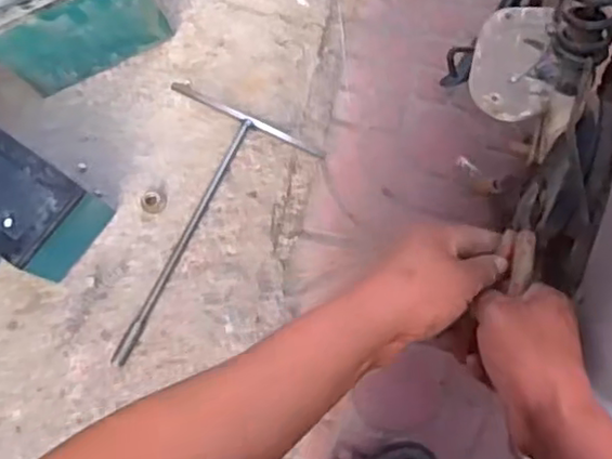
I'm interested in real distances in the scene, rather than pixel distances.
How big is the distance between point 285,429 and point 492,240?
21.6 cm

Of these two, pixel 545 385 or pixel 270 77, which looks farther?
pixel 270 77

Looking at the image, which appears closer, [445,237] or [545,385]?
[545,385]

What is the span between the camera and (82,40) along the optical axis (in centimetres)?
79.9

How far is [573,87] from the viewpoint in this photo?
0.499 metres

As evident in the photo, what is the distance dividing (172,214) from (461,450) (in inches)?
15.98

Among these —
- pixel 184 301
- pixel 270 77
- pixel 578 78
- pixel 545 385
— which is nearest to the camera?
pixel 545 385

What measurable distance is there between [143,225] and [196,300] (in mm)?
106

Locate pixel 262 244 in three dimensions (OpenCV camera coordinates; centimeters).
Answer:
(-4.8, 1.6, 80.4)

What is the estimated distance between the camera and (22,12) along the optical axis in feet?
2.374

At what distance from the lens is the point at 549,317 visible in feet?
1.464

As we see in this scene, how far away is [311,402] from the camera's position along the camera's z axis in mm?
431

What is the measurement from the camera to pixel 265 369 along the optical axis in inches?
16.43

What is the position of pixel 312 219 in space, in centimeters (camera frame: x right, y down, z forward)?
(0.9, -1.3, 83.7)

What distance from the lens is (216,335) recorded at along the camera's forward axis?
0.768 metres

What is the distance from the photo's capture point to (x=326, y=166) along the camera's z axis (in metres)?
0.845

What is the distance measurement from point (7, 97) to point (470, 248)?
62.4 centimetres

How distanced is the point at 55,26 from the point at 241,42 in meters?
0.213

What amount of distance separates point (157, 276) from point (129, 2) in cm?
30.3

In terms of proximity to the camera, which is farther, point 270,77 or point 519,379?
point 270,77

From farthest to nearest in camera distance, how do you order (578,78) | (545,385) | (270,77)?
(270,77) → (578,78) → (545,385)

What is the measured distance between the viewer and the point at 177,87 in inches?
32.91

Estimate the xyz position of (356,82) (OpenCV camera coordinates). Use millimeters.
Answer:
(65, -187, 881)
